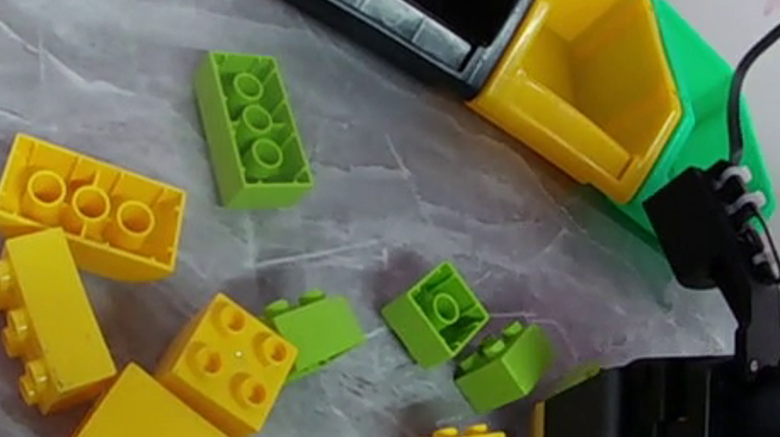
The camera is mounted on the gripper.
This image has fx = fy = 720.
Express, in the camera's frame, the shift needed to bring the green brick at 261,167 to the location of the yellow brick at 51,332: left/right, up/down, forward/back. (Unit: cm)
=> Left by 4.9 cm, down by 5.2 cm, back by 8.5 cm.
Is the width of the green brick at 261,167 larger than 2 cm?
=> Yes.
